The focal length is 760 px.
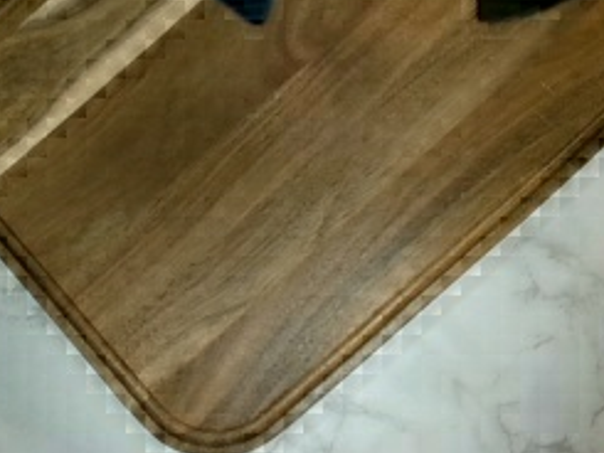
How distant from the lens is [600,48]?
18.37 inches

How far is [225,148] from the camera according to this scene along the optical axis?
449 mm

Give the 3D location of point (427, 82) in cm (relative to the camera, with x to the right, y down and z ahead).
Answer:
(7.4, -8.5, 45.8)

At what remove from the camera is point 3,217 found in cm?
44.2

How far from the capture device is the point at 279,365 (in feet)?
1.435

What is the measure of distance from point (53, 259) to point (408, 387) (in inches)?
8.72

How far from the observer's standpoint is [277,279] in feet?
1.452

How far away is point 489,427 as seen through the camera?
45.3cm

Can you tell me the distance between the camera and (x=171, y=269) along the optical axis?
0.441 meters

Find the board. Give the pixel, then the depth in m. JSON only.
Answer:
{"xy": [284, 190], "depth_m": 0.448}

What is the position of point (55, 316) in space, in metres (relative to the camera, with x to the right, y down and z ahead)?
(-0.144, 0.053, 0.436)

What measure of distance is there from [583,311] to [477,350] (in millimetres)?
65

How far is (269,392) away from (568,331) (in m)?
0.176

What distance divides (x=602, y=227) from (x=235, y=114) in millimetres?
224

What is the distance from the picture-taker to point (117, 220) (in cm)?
44.3
